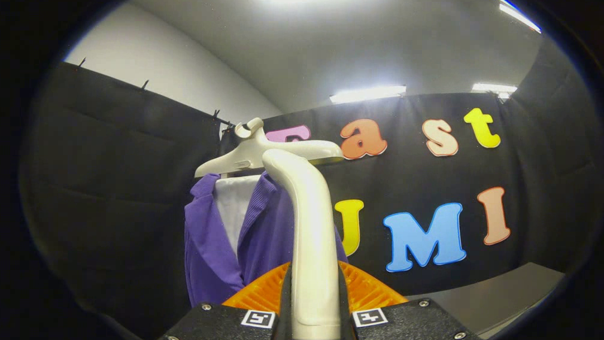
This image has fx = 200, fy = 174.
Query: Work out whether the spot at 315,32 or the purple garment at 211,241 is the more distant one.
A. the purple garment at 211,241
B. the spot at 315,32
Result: B
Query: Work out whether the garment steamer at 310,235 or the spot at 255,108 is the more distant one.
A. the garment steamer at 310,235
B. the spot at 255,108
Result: B
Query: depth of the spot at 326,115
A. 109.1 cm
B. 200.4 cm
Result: A
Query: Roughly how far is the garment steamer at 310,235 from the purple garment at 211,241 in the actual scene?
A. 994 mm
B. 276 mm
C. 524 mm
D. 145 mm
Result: B
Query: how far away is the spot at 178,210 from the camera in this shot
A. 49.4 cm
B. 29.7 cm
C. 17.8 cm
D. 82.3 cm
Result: D
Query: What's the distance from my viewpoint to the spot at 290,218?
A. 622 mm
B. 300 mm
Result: B
